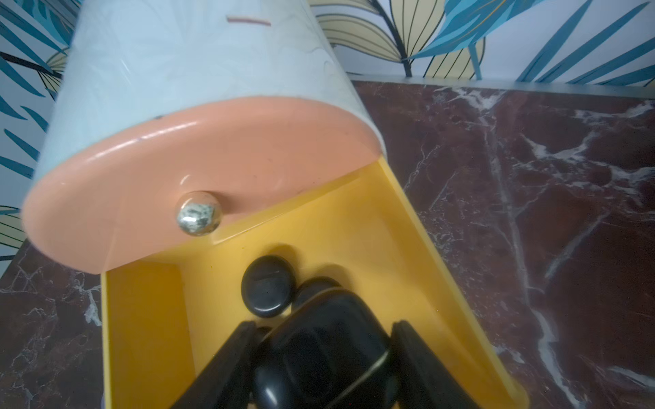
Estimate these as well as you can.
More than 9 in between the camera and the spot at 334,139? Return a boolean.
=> False
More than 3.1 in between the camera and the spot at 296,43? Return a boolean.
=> True
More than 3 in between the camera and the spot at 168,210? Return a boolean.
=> True
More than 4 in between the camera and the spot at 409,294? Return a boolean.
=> True
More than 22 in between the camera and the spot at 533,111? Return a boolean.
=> False
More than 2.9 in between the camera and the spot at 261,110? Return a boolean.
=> True
